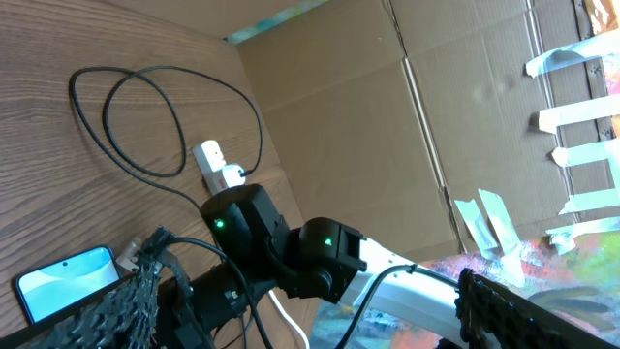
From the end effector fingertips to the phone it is 335 millimeters.
